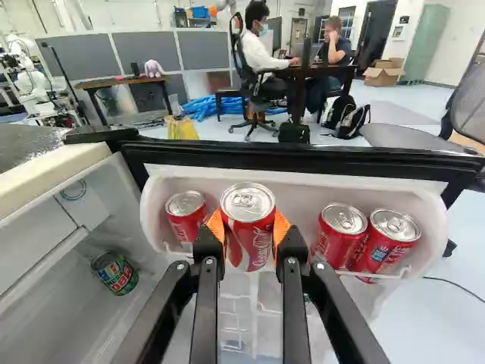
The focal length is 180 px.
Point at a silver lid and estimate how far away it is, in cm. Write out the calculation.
Position in the image: (246, 201)
Endpoints: (220, 202), (274, 202)
Apparent size = 274 - 220 = 54 px
Physical size ≈ 5.2 cm
Distance from the camera = focal length × physical size / apparent size = 180 × 5.2 / 54 = 17.3 cm
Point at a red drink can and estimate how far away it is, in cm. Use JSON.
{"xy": [395, 231], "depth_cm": 20.9}
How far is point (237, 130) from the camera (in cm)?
259.3
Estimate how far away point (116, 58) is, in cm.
249.4
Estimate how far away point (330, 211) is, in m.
0.239
